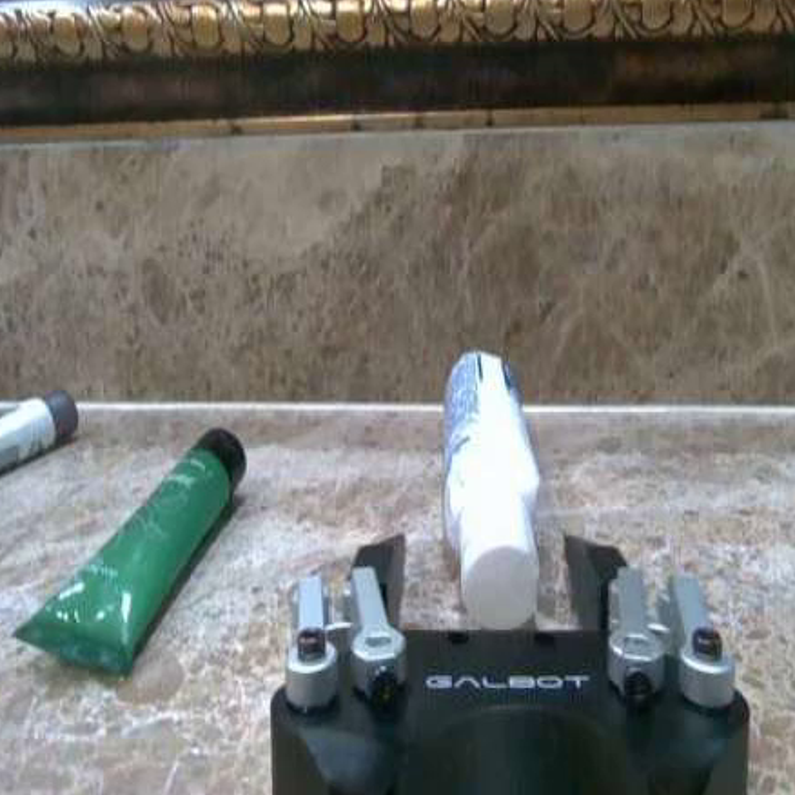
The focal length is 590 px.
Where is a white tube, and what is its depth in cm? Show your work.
Position in the image: (483, 460)
Edge pixels: (443, 489), (538, 490)
Size in the image = √((538 - 443)² + (490 - 489)²) = 95 px
Real size ≈ 3.5 cm
Depth = focal length · real size / size in the image = 590 · 3.5 / 95 = 21.7 cm
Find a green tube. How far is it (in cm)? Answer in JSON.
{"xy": [142, 561], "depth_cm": 21.0}
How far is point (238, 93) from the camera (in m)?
0.328
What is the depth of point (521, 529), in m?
0.195
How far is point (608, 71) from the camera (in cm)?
30.8
